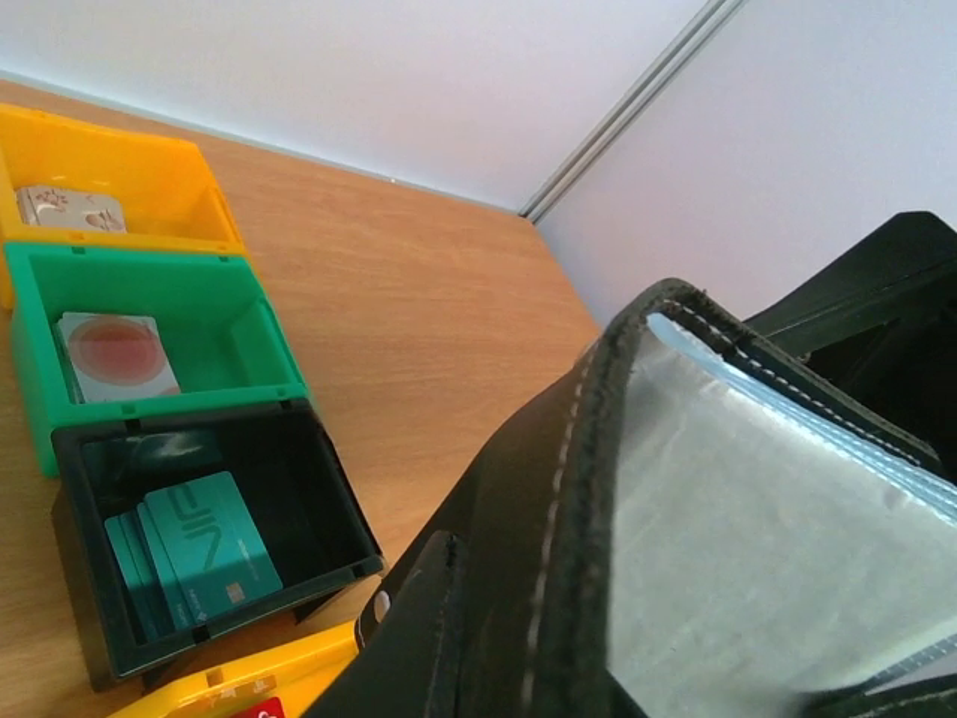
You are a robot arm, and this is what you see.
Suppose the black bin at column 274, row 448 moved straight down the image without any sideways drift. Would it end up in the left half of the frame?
yes

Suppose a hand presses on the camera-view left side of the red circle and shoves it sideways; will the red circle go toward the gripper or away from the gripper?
toward the gripper

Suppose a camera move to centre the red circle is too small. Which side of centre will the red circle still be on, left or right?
left

